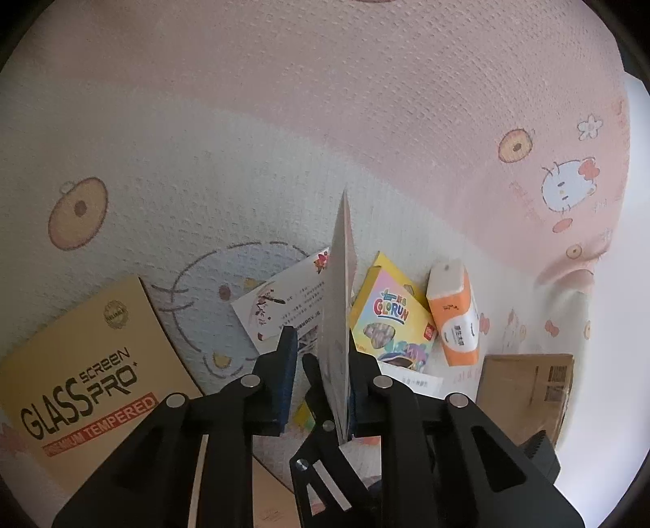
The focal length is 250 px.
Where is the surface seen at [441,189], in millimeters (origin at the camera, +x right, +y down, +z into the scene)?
(169, -114, 309)

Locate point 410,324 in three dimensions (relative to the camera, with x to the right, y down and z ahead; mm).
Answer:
(98, 58, 257)

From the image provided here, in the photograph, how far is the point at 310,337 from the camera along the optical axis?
21.1 cm

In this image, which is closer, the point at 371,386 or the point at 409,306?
the point at 371,386

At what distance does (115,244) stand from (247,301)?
0.371ft

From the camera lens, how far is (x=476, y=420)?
0.056 m

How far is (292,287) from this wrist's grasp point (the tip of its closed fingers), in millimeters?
84

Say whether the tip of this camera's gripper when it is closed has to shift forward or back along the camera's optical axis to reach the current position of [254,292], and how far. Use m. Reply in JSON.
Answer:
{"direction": "forward", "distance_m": 0.061}

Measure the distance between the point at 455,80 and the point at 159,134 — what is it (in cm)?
27.8

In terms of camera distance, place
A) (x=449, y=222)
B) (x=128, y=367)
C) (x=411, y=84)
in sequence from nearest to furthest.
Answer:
1. (x=128, y=367)
2. (x=411, y=84)
3. (x=449, y=222)

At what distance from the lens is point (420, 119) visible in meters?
0.218

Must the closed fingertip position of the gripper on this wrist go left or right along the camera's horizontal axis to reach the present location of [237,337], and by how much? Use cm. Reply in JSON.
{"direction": "left", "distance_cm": 6.3}

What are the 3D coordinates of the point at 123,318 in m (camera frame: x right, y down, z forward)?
(-0.124, 0.030, 0.121)

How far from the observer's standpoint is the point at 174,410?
61mm

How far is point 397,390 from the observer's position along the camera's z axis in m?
0.075

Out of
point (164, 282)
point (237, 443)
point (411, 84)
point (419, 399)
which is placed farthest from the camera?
point (411, 84)

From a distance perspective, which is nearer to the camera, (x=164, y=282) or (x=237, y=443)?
(x=237, y=443)

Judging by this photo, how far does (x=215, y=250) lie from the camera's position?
17.8 cm

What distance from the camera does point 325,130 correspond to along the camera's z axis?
233mm

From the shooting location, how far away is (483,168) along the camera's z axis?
0.271 meters

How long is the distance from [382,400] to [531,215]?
0.510 metres

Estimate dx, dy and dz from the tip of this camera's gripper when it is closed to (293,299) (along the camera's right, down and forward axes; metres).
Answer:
(-0.022, -0.011, 0.077)

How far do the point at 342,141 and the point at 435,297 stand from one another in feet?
0.640

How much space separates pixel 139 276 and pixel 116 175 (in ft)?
0.276

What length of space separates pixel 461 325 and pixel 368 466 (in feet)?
0.655

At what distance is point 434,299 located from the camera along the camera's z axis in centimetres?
25.0

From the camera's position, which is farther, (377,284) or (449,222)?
(449,222)
